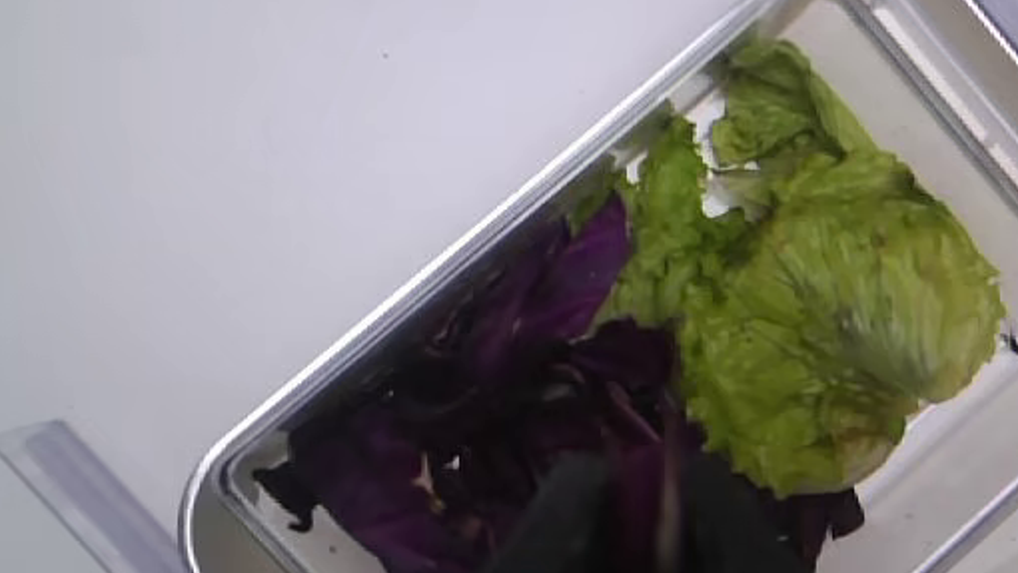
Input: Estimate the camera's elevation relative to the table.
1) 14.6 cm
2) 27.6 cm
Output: 2)
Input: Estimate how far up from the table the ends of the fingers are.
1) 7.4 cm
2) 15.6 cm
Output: 2)
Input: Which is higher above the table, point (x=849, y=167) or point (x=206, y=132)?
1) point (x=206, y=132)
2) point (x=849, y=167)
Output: 2)
